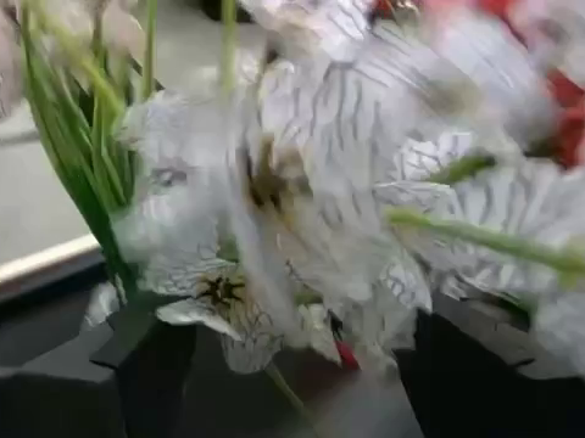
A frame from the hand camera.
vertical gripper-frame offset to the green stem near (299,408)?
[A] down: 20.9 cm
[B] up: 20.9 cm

A

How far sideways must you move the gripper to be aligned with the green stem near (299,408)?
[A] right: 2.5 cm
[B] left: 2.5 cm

A

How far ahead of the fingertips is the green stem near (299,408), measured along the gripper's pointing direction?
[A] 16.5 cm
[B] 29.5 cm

A

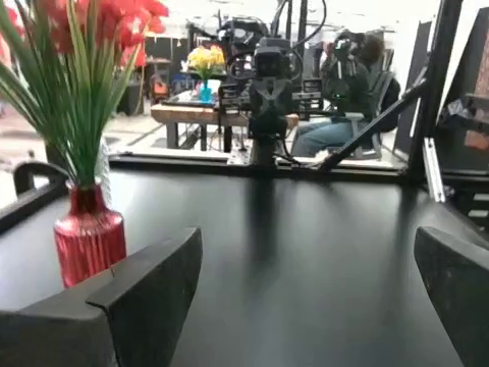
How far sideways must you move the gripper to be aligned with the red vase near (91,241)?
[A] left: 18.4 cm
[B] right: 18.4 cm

A

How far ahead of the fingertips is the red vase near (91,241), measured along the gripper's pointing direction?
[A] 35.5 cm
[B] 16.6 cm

B

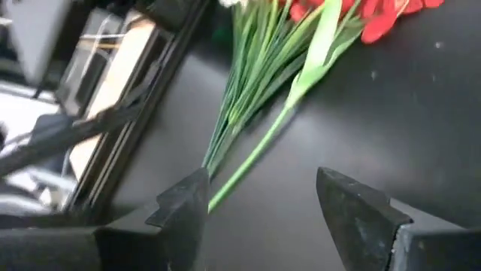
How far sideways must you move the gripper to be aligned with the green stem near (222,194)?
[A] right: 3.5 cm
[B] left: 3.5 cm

B

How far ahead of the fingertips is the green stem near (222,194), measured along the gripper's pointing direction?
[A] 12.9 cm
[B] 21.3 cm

A

